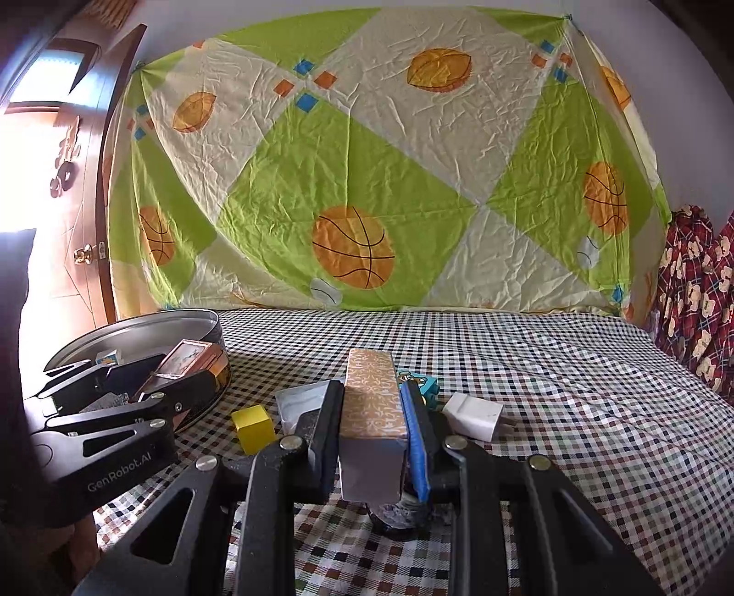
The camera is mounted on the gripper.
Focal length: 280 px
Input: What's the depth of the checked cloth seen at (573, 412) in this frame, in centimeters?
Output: Depth: 21cm.
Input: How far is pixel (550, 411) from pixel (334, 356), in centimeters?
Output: It's about 27cm.
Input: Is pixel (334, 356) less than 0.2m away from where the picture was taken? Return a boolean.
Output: False
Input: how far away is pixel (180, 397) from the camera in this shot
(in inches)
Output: Looks like 5in.
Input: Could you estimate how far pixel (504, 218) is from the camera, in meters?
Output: 0.46m from the camera.
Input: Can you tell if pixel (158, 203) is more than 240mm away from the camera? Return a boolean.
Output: True
